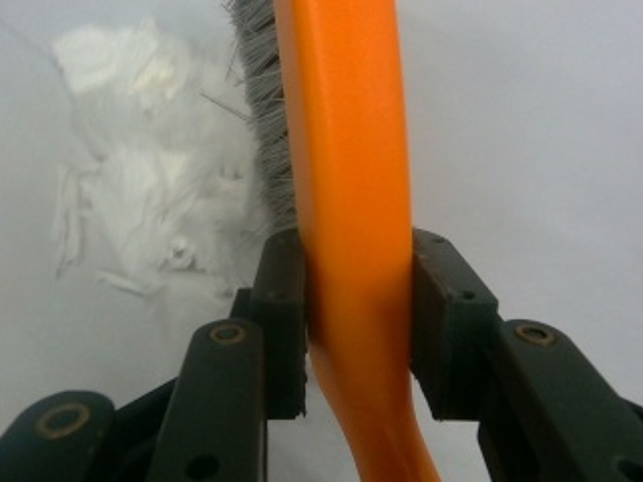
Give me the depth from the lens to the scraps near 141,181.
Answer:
around 7.1 inches
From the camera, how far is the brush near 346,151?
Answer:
around 3.3 inches
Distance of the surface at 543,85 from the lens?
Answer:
around 7.4 inches
